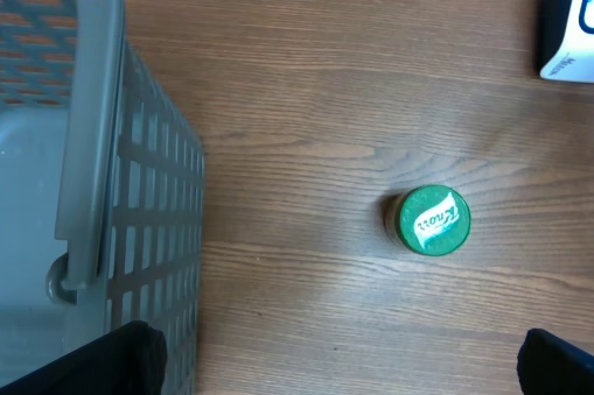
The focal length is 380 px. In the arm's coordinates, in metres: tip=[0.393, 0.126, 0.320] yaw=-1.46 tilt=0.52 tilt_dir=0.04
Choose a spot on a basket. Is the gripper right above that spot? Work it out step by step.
Basket: at (83, 153)
Where the gripper would land: (323, 259)
Offset right in the image ≈ -0.098 m
Offset up in the image ≈ 0.057 m
Image right, in the arm's axes = (cos(yaw), sin(yaw)) = (cos(-1.46), sin(-1.46)) = (0.111, -0.994)
Image up, in the arm's axes = (-sin(yaw), cos(yaw)) = (0.994, 0.111)
Move = offset right × image right + offset up × image up = -0.098 × (0.111, -0.994) + 0.057 × (0.994, 0.111) = (0.046, 0.104) m
Goal = tip + move = (0.393, 0.126) + (0.046, 0.104) = (0.439, 0.230) m
Distance to move = √(0.046² + 0.104²) = 0.114 m
Lined up (within 0.02 m)? 0.114 ≥ 0.02, so no
